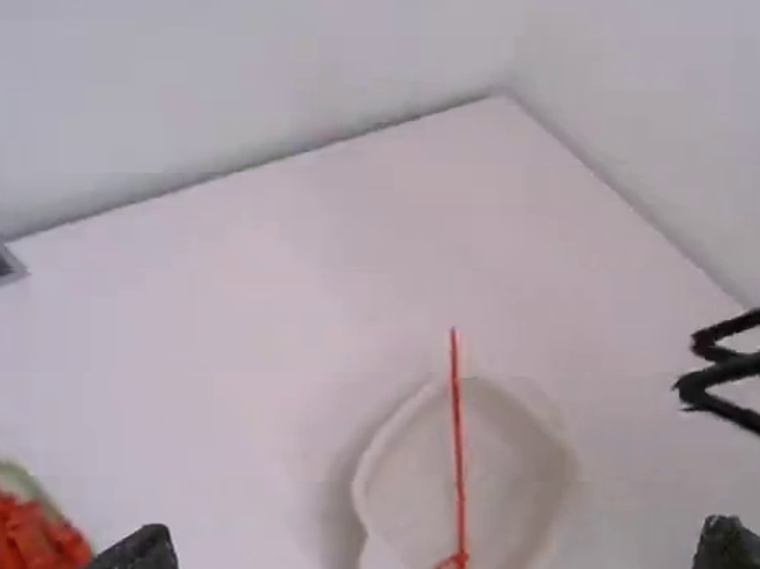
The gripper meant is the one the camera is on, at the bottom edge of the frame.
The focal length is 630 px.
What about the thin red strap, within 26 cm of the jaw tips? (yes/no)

No

